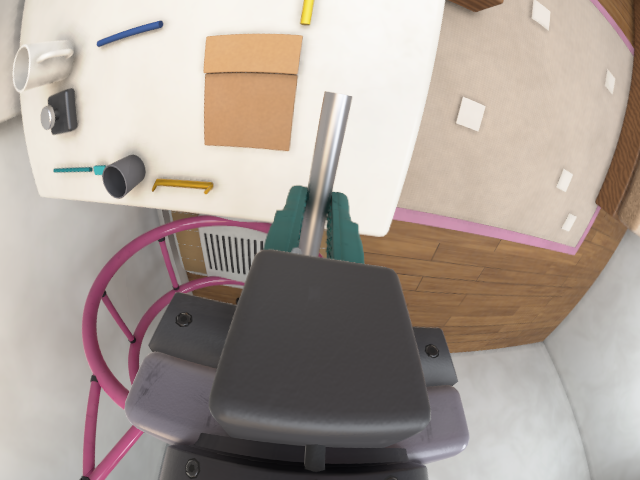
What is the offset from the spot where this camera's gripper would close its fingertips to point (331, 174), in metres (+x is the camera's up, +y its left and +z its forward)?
(0.012, -0.008, -0.022)

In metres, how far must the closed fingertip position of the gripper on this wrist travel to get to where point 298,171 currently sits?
0.173

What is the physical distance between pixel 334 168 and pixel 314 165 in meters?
0.012

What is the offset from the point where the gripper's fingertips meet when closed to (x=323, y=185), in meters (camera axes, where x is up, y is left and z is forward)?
(0.006, -0.004, -0.020)

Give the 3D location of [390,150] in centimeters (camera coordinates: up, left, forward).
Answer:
(11.7, -9.2, 30.2)

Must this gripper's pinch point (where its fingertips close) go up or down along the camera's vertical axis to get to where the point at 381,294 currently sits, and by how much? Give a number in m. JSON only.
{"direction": "down", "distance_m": 0.037}

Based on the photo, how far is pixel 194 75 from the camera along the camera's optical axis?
0.244 meters

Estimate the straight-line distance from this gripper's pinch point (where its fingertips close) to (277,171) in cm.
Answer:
18.1

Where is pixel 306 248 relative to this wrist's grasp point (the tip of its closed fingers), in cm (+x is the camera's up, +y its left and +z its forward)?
(-3.3, 0.8, 0.8)

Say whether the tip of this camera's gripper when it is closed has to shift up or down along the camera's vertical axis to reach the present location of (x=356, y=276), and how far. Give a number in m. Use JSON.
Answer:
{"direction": "down", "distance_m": 0.034}

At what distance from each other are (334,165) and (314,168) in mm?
12

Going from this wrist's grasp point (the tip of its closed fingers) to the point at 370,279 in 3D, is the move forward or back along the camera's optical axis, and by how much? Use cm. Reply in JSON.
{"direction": "back", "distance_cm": 11.8}

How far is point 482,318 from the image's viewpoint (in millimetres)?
1729

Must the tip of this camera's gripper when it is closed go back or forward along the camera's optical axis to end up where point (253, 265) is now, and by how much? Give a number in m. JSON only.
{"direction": "back", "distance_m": 0.120}

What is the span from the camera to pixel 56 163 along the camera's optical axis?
0.968 ft

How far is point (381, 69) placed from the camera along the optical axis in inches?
9.52

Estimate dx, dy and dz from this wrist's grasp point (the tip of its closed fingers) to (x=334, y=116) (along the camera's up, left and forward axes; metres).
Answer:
(0.039, -0.009, -0.044)

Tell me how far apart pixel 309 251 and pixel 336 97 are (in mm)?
103

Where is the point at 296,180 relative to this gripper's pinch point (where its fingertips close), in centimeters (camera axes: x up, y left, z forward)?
(5.4, 3.1, 16.6)

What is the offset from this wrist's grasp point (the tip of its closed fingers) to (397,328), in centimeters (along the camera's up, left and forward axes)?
(-4.2, -1.5, -12.7)
